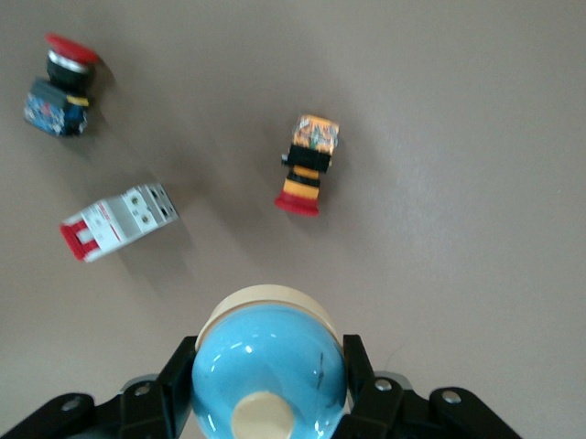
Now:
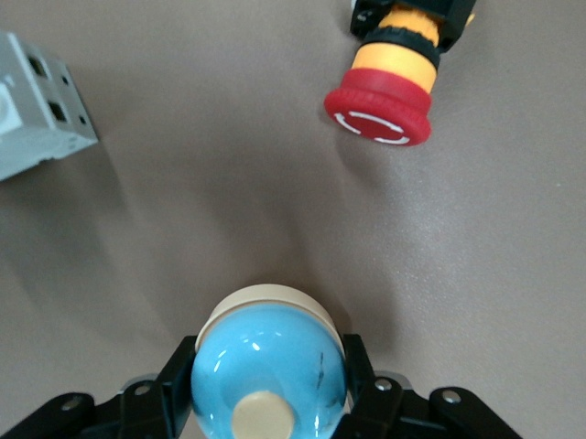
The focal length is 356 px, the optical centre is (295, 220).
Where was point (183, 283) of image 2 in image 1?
[223, 280]
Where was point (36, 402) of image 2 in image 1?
[161, 339]
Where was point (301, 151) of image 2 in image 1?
[270, 217]
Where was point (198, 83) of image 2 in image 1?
[220, 190]
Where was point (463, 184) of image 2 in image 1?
[345, 227]
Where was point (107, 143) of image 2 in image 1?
[183, 216]
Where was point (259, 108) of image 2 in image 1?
[249, 199]
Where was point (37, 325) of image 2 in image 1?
[158, 303]
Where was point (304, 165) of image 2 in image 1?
[272, 223]
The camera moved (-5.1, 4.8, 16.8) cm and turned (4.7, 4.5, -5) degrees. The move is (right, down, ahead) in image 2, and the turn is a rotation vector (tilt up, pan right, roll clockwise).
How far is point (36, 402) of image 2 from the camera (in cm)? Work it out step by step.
Match in image 1: (161, 339)
Lens distortion: small
Corrected for the turn = (161, 339) rotated by (-4.7, -4.5, 5) degrees = (111, 363)
Disparity in x = 111 - 36 = 75 px
Pixels from centre = 111 - 295 = -184 px
Depth = (focal length * move right - pixels from centre * move ahead) / disparity = (356 * (-5.1) - (-184) * 16.8) / 75 = (-1815.6 - (-3091.2)) / 75 = 1275.6 / 75 = 17.0 cm
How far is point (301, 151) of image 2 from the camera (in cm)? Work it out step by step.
Match in image 1: (270, 217)
Lens distortion: small
Corrected for the turn = (270, 217) rotated by (-4.7, -4.5, 5) degrees = (241, 243)
Disparity in y = 243 - 151 = 92 px
Pixels from centre = 243 - 220 = 23 px
Depth = (focal length * move down - pixels from centre * move ahead) / disparity = (356 * 4.8 - 23 * 16.8) / 92 = (1708.8 - 386.4) / 92 = 1322.4 / 92 = 14.4 cm
